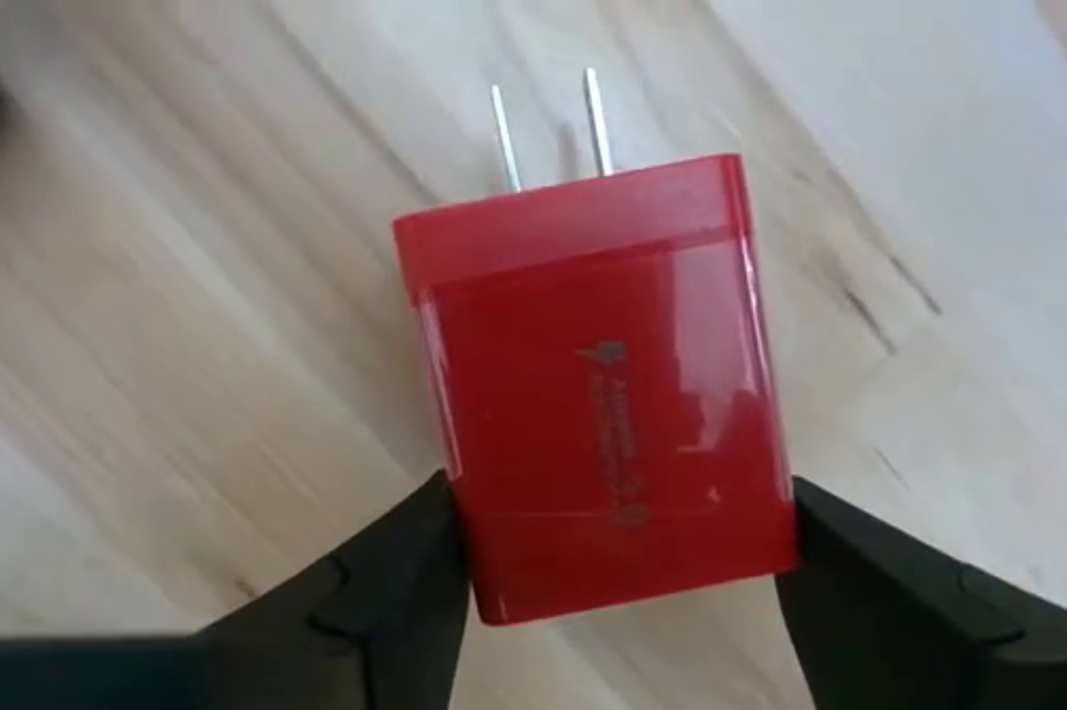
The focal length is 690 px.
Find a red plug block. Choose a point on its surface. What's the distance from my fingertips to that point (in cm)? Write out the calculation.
Where the fingertips would meet: pixel (627, 503), depth: about 10.9 cm
Red plug block: pixel (599, 382), depth: about 8.4 cm
Ahead = object depth - fingertip depth = 8.4 - 10.9 = -2.5 cm
Right of the fingertips: about -0.6 cm
Down from the fingertips: about -1.9 cm
Total distance = sqrt(ahead^2 + right^2 + down^2) = sqrt((-2.5)^2 + (-0.6)^2 + (-1.9)^2) = 3.2 cm
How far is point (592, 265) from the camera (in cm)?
8.2
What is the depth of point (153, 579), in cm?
11.0
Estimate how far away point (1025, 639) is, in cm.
5.8
